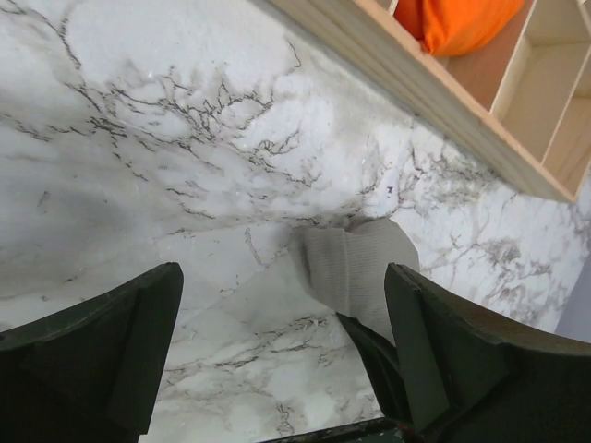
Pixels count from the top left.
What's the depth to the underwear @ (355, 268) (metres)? 0.218 m
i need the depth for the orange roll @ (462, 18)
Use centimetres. 18.0 cm
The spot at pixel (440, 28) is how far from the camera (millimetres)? 175 mm
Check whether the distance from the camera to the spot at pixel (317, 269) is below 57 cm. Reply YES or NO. YES
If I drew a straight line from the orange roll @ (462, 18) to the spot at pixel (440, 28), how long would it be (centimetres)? 1.5 cm
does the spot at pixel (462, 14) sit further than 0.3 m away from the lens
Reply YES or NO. NO
